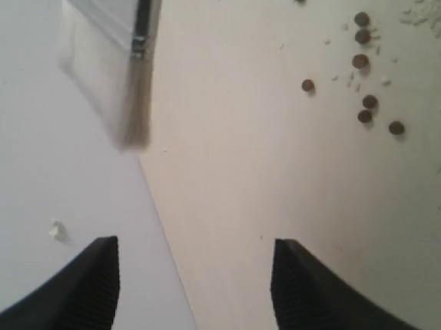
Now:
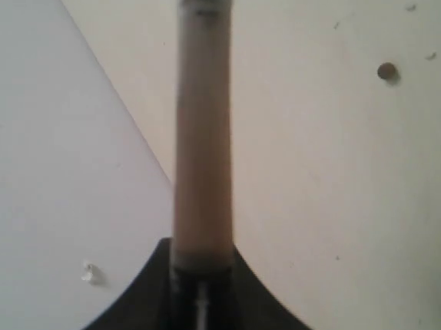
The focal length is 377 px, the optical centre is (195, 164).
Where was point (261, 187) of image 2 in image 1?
[214, 174]
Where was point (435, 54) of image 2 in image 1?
[337, 77]
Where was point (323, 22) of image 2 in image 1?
[271, 44]
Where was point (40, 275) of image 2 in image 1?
[13, 220]
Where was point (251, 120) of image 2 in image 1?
[214, 115]
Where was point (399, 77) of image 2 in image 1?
[314, 90]
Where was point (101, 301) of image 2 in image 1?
[61, 255]
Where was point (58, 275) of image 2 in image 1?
[29, 224]
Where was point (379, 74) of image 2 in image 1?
[302, 87]
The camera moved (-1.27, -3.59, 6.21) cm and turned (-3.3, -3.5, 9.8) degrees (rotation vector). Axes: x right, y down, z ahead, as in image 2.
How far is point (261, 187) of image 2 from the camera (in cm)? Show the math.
Same point in image 1: (214, 174)
Lens distortion: small
Without the rotation = (214, 174) rotated by (3.3, 3.5, -9.8) degrees = (237, 147)
Parallax in y = 147 − 187 = -40 px
Pixels from centre = 147 − 164 = -17 px
Depth = (focal length × move down − pixels from centre × move ahead) ÷ parallax = (377 × (-3.59) − (-17) × 6.21) ÷ (-40) = (-1353.43 − (-105.57)) ÷ (-40) = -1247.86 ÷ (-40) = 31.2 cm
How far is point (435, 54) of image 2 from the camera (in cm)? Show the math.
Same point in image 1: (337, 77)
Lens distortion: small
Without the rotation = (337, 77) rotated by (3.3, 3.5, -9.8) degrees = (347, 25)
Parallax in x = 347 − 435 = -88 px
Pixels from centre = 347 − 195 = 152 px
Depth = (focal length × move right − pixels from centre × move ahead) ÷ parallax = (377 × (-1.27) − 152 × 6.21) ÷ (-88) = (-478.79 − 943.92) ÷ (-88) = -1422.71 ÷ (-88) = 16.2 cm
